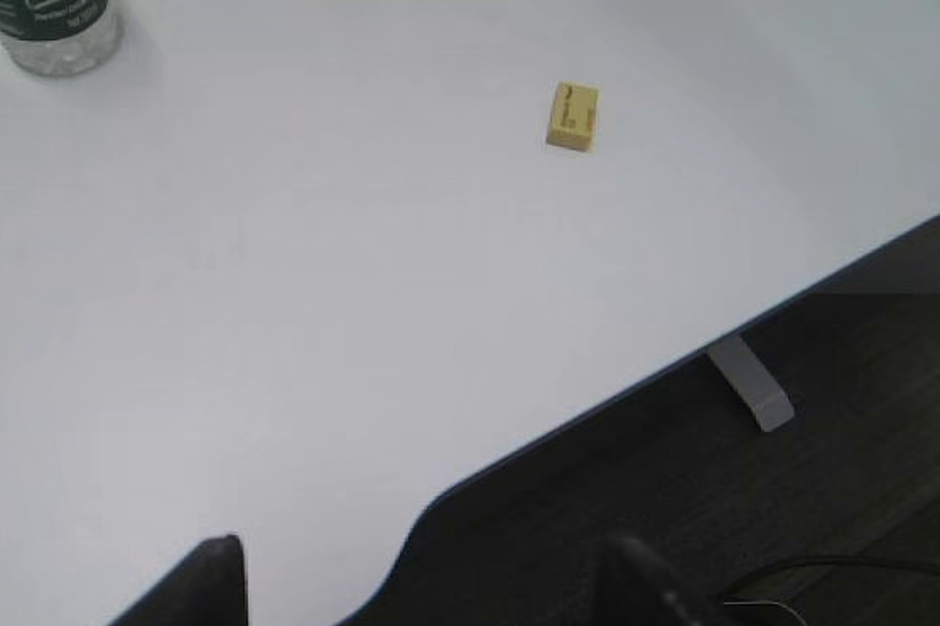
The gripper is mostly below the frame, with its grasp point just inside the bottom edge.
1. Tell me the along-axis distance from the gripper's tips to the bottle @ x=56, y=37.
About 32.4 centimeters, forward only.
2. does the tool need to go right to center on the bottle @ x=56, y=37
no
